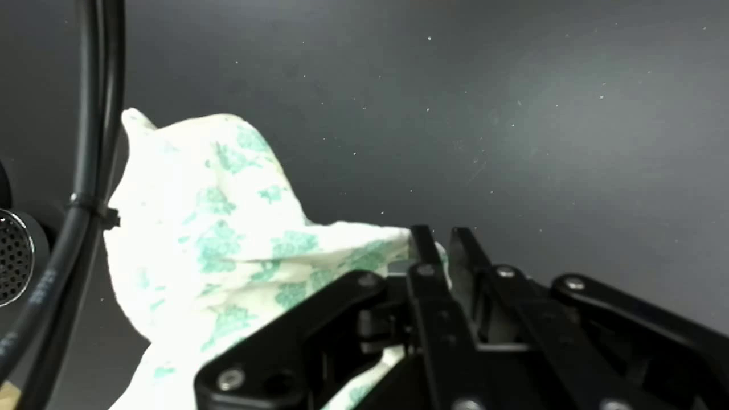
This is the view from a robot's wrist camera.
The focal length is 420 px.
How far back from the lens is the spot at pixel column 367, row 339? ~4.8 inches
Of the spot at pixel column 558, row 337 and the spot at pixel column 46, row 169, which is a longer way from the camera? The spot at pixel column 46, row 169
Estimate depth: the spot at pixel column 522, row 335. ~3.9 inches
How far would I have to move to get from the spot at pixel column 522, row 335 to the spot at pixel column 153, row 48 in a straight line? ~16.4 inches
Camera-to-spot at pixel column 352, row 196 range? ~14.2 inches
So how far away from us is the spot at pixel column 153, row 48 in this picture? ~15.4 inches
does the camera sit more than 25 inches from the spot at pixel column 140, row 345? No
